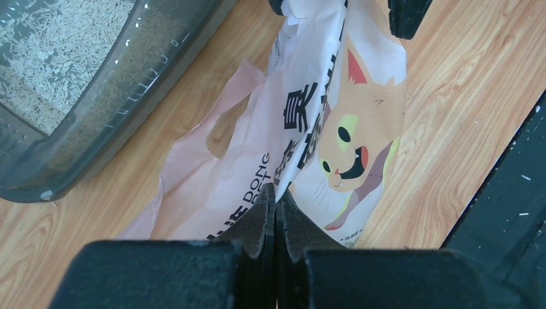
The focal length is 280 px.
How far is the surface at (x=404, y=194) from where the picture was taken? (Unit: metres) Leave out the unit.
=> 0.288
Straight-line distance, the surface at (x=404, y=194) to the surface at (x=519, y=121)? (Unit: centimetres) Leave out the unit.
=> 13.9
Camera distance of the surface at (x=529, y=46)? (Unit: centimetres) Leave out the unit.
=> 28.7
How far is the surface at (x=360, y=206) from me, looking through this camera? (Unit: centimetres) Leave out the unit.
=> 20.6
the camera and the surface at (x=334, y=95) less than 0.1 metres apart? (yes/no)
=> No
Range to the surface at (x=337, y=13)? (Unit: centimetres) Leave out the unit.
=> 12.3
